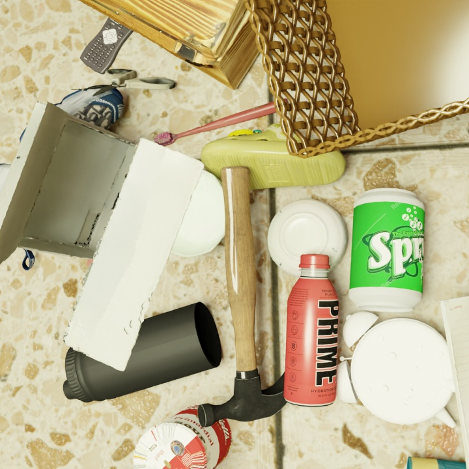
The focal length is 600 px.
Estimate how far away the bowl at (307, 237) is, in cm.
76.6
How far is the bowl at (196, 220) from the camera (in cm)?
77.9
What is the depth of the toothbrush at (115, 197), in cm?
82.4
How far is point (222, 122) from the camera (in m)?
0.80
